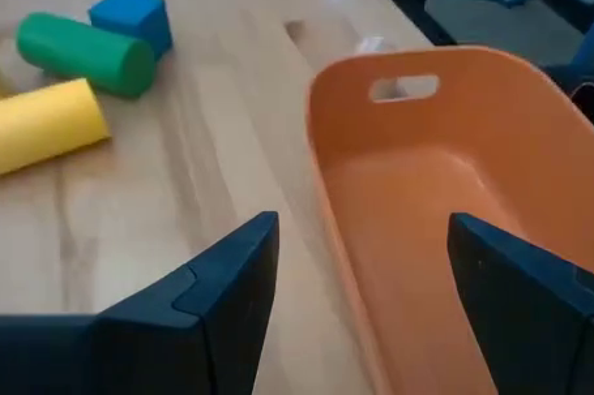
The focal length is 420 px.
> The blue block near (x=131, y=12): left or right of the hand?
left
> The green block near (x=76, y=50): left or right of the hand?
left
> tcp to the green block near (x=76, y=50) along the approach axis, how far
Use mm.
117
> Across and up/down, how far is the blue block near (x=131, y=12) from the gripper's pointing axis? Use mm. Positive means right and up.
-113, 55
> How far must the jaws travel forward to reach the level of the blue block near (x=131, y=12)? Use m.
0.141
